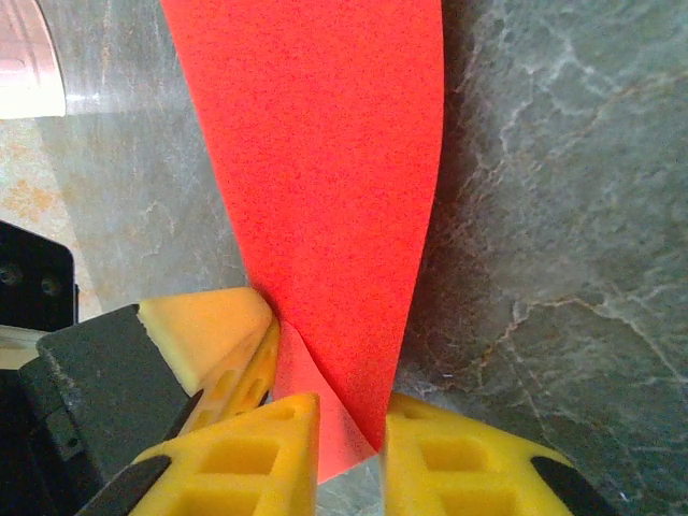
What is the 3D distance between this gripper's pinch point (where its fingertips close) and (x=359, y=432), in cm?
1.3

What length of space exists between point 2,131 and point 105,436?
0.626m

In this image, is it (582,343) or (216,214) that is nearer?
(582,343)

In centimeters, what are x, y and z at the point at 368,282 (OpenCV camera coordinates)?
(0.4, 0.6, 9.4)

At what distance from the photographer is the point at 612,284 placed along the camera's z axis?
2.47 inches

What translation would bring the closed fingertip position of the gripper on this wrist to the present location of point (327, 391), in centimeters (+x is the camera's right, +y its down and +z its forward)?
(-0.6, 0.1, 1.8)

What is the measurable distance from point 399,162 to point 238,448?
0.059m

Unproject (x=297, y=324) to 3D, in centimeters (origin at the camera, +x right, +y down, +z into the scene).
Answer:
(-1.4, 2.0, 11.9)

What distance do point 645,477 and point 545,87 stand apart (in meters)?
0.064

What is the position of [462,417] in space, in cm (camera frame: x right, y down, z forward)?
(2.1, 3.0, 7.7)

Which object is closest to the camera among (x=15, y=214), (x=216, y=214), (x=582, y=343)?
(x=582, y=343)

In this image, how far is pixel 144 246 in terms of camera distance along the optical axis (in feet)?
0.895

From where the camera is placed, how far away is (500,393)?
85 mm

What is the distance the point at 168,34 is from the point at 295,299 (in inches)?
4.57

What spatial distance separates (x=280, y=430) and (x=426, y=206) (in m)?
0.048

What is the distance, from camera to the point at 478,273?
81mm

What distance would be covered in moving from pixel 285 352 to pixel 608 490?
0.088m

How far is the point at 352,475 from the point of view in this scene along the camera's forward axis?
143 mm

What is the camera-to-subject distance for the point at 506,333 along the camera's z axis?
0.080 metres

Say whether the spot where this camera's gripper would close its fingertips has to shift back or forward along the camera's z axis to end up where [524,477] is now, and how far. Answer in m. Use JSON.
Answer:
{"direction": "back", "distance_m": 0.035}

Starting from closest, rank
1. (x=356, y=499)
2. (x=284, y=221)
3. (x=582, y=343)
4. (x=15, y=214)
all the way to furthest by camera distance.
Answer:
(x=582, y=343)
(x=284, y=221)
(x=356, y=499)
(x=15, y=214)

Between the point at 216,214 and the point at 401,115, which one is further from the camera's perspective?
the point at 216,214

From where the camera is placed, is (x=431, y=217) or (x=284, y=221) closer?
(x=431, y=217)

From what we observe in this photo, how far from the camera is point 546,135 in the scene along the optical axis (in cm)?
6.4

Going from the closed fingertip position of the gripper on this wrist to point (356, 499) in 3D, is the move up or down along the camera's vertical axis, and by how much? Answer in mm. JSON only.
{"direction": "down", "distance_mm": 50}

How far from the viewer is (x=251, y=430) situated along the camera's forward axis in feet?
0.236

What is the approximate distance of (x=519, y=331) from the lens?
0.253 feet
